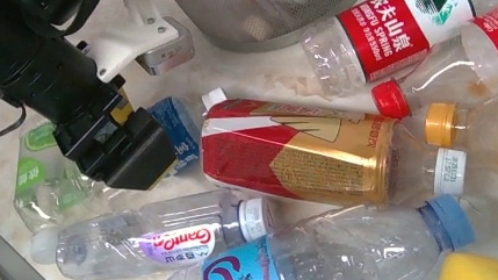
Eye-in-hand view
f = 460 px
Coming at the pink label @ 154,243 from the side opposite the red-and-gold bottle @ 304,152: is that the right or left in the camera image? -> left
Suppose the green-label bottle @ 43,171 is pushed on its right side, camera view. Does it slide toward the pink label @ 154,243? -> no
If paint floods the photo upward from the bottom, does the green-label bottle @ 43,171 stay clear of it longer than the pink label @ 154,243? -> yes
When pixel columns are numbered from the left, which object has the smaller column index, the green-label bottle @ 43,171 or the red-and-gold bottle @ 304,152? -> the green-label bottle
